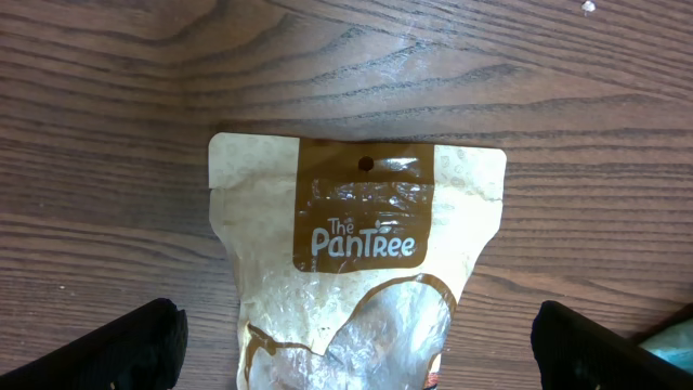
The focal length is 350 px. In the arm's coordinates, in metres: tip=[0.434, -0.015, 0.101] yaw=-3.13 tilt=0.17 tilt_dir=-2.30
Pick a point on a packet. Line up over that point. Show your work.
Packet: at (354, 223)
Where the gripper would land: (327, 211)
Error right in the picture ≈ 0.013 m
Error up in the picture ≈ -0.006 m
Picture right, in the arm's axes = (cos(yaw), sin(yaw)) = (cos(-3.13), sin(-3.13)) = (-1.000, -0.012)
Picture up, in the arm's axes = (-sin(yaw), cos(yaw)) = (0.012, -1.000)
Move = error right × picture right + error up × picture up = 0.013 × (-1.000, -0.012) + (-0.006) × (0.012, -1.000) = (-0.013, 0.006) m
New position = tip + move = (0.434, -0.015) + (-0.013, 0.006) = (0.421, -0.009) m
Distance to move = √((-0.013)² + 0.006²) = 0.014 m
Lined up to begin with (within 0.02 m)? 0.014 < 0.02, so yes
